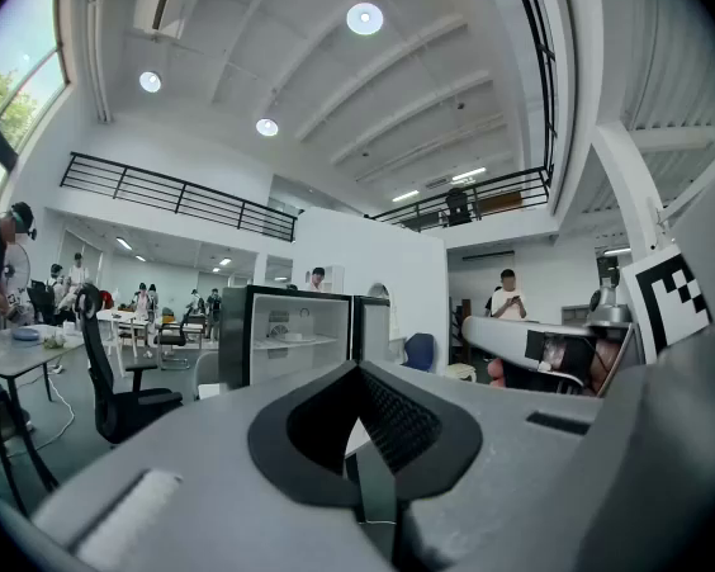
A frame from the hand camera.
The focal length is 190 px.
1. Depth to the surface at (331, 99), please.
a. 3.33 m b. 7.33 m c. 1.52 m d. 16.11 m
a.
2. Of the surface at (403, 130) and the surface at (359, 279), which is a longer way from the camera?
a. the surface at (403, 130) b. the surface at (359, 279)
a.
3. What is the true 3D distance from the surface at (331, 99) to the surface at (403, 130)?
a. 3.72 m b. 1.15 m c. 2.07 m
c.
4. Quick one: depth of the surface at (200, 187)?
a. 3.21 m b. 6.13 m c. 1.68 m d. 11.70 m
a.
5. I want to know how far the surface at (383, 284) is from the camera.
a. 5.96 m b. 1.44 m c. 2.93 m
c.
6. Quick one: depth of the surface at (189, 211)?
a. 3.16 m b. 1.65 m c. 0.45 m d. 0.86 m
a.
